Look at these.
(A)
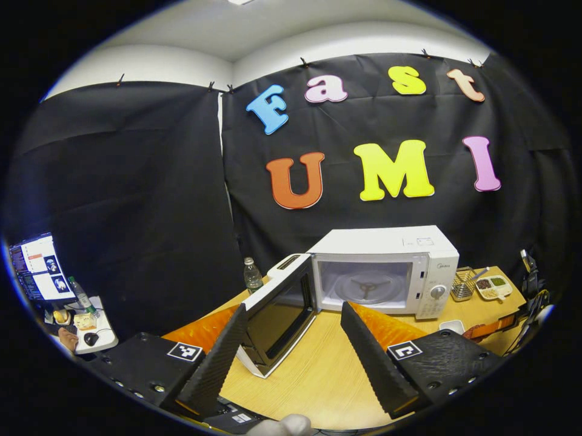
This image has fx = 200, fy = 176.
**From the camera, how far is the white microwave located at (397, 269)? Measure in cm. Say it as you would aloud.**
fifty-eight centimetres

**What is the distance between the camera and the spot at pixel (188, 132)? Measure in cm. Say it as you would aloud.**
eighty-five centimetres

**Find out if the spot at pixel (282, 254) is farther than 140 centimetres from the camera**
no

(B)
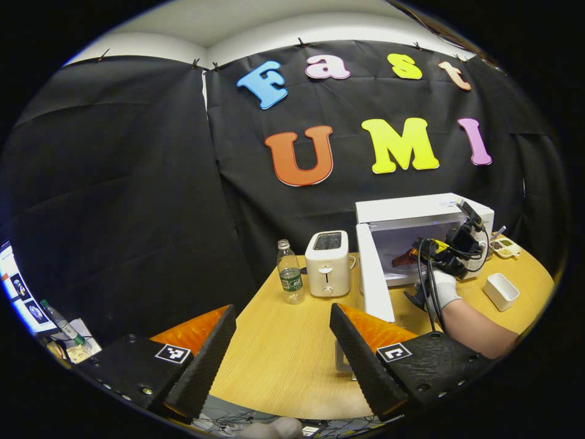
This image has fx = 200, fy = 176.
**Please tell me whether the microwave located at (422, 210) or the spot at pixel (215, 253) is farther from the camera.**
the spot at pixel (215, 253)

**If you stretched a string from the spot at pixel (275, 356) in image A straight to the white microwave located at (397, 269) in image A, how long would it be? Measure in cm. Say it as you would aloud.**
fifty-one centimetres

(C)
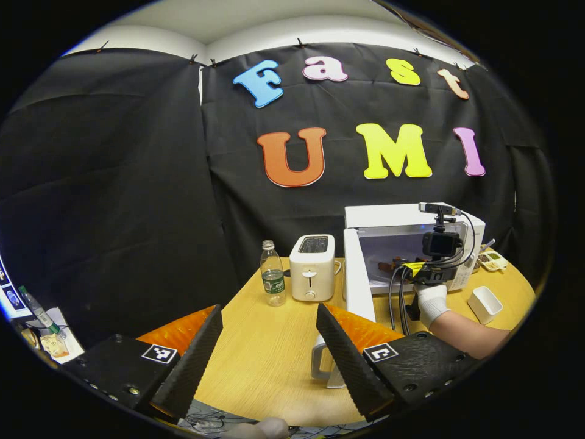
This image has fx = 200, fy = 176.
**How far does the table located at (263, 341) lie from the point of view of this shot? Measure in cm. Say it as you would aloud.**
thirty-five centimetres

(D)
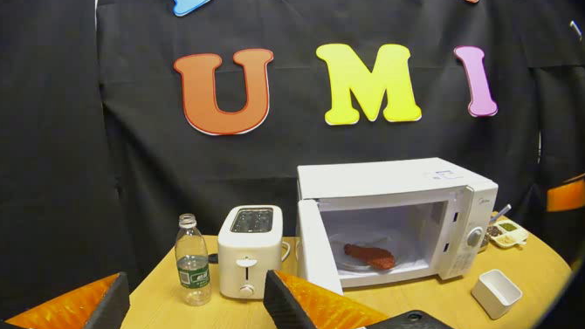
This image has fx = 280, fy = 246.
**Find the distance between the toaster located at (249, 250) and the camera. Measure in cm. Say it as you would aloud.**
forty-five centimetres

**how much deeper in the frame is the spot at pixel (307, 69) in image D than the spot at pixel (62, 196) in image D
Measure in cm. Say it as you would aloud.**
twenty-five centimetres

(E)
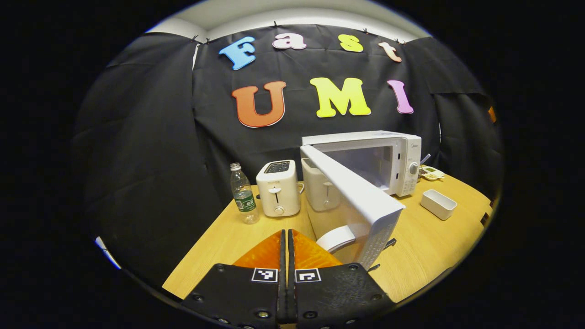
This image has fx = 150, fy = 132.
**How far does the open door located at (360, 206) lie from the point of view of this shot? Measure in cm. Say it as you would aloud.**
ten centimetres

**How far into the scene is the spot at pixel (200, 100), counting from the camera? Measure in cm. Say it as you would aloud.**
sixty-five centimetres

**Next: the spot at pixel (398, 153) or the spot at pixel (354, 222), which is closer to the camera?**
the spot at pixel (354, 222)

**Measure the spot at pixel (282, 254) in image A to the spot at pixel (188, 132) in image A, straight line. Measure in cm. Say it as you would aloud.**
ninety centimetres

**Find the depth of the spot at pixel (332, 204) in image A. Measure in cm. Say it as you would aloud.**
eighty-six centimetres

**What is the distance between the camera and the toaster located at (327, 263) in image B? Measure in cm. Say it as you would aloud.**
forty-eight centimetres

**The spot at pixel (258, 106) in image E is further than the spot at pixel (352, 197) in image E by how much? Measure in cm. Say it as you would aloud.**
sixty centimetres

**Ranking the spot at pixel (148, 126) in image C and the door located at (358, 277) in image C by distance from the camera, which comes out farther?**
the spot at pixel (148, 126) in image C

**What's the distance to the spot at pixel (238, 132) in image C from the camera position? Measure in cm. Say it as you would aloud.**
seventy-nine centimetres

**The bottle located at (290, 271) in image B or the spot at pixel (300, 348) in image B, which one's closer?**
the spot at pixel (300, 348) in image B

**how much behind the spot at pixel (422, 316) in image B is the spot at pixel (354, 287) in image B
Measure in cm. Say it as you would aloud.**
twenty centimetres

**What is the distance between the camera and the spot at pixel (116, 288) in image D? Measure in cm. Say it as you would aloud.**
ten centimetres

